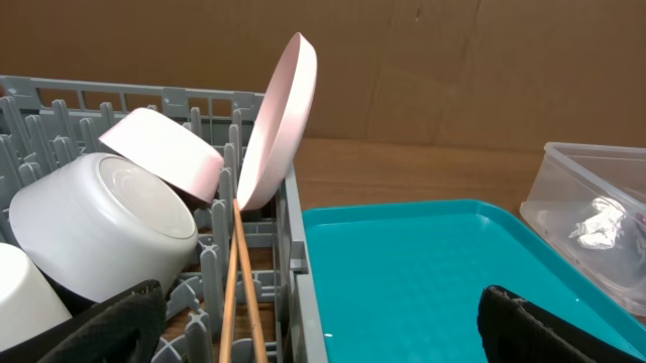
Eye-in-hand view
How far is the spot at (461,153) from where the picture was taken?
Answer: 63 cm.
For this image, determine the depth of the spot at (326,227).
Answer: 39 cm.
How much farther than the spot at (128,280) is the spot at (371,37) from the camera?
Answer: 34 cm.
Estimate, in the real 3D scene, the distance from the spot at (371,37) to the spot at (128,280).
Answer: 49 cm.
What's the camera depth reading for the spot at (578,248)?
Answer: 39 cm.
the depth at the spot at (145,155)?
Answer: 27 cm.
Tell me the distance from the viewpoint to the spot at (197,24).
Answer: 50 cm.
